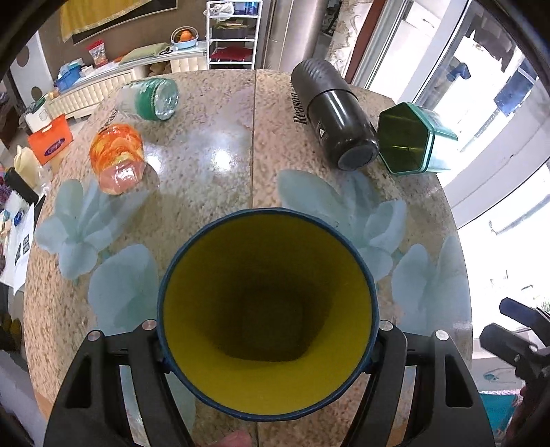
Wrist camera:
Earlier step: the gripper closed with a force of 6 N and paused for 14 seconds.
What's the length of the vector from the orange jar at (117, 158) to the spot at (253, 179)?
6.0 in
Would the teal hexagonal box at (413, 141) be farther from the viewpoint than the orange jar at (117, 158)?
yes
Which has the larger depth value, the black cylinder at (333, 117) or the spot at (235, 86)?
the spot at (235, 86)
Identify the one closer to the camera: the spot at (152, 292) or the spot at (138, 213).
the spot at (152, 292)
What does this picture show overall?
A black gripper is at a yellow, open container with a dark blue rim above a speckled, flower-patterned table, with several other containers lying on the table in a cluttered room.
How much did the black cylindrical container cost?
Can't tell from the photo.
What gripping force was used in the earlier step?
6 N
